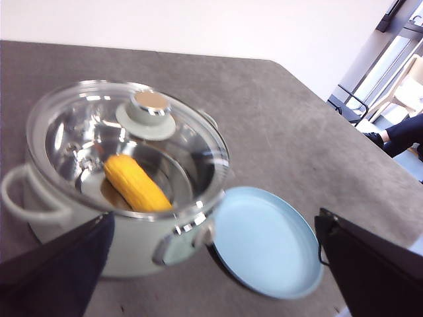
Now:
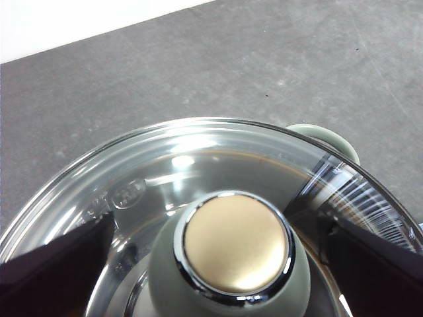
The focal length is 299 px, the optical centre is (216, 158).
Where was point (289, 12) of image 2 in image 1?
[221, 76]
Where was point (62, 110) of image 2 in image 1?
[53, 80]
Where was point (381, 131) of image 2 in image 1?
[251, 149]
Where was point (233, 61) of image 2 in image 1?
[176, 89]
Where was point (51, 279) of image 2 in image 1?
on the gripper
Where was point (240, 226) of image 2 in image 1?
[155, 101]
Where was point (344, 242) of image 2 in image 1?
on the gripper
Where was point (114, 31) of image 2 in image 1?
[100, 47]
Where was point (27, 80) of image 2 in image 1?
[31, 56]
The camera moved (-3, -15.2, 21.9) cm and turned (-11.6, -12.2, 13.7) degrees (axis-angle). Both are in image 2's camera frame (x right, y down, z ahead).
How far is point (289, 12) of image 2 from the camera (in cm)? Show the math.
In image 1: (221, 76)
Lens distortion: small
Corrected for the turn = (221, 76) rotated by (11.6, 12.2, -13.7) degrees = (259, -3)
Disparity in x = 259 − 289 = -30 px
Pixels from centre = 259 − 216 = 43 px
Depth = (focal length × move right − pixels from centre × move ahead) / disparity = (299 × (-3) − 43 × 21.9) / (-30) = (-897 − 941.7) / (-30) = -1838.7 / (-30) = 61.3 cm
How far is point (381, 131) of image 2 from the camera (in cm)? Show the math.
In image 1: (251, 149)
Lens distortion: small
Corrected for the turn = (251, 149) rotated by (11.6, 12.2, -13.7) degrees = (309, 69)
Disparity in x = 309 − 381 = -72 px
Pixels from centre = 309 − 216 = 93 px
Depth = (focal length × move right − pixels from centre × move ahead) / disparity = (299 × (-3) − 93 × 21.9) / (-72) = (-897 − 2036.7) / (-72) = -2933.7 / (-72) = 40.7 cm
